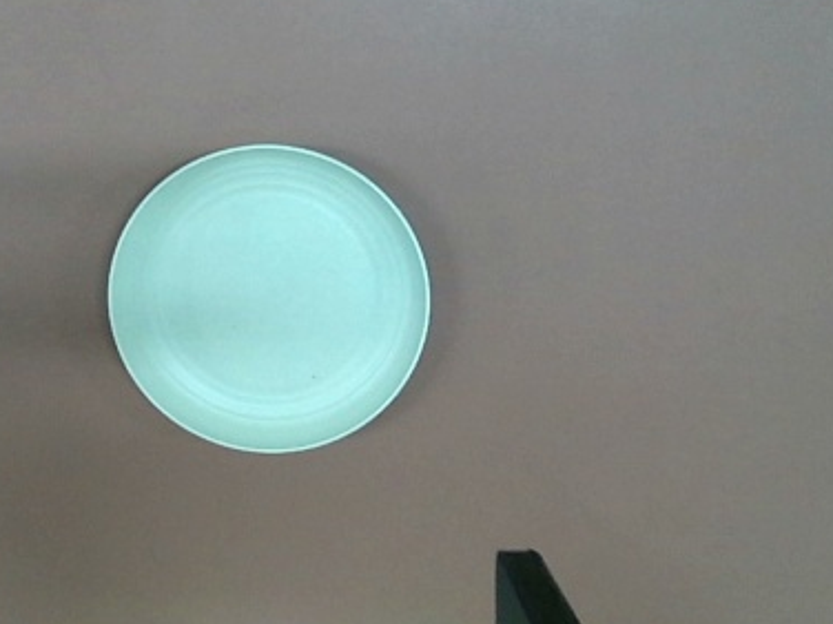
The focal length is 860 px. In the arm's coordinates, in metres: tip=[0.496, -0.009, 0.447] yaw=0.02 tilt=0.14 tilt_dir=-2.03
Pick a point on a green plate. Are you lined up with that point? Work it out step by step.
Green plate: pixel (266, 286)
Where the gripper would land: (318, 192)
Gap right in the image ≈ -0.037 m
Gap up in the image ≈ -0.067 m
Image right, in the arm's axes = (cos(yaw), sin(yaw)) = (cos(0.02), sin(0.02)) = (1.000, 0.020)
Image up, in the arm's axes = (-sin(yaw), cos(yaw)) = (-0.020, 1.000)
Move = gap right × image right + gap up × image up = -0.037 × (1.000, 0.020) + (-0.067) × (-0.020, 1.000) = (-0.036, -0.068) m
Target = tip + move = (0.496, -0.009) + (-0.036, -0.068) = (0.460, -0.077) m
Distance to move = √((-0.036)² + (-0.068)²) = 0.077 m
Lined up (within 0.02 m)? 0.077 ≥ 0.02, so no
